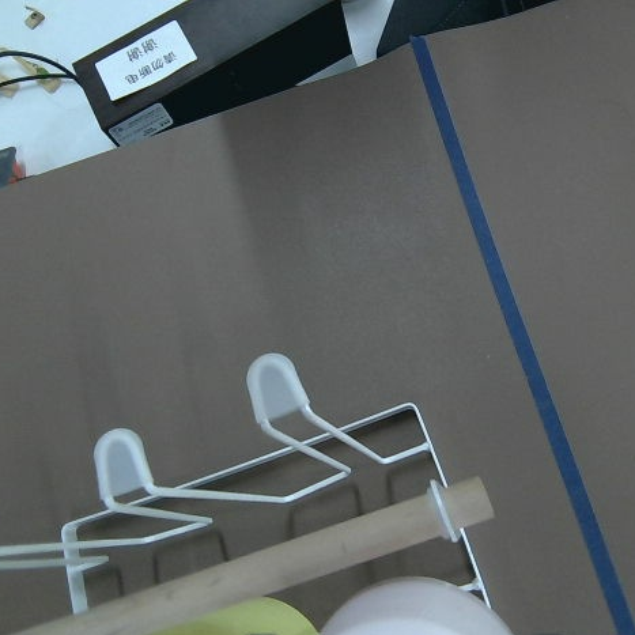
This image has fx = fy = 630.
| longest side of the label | 80 millimetres |
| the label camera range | 533 millimetres |
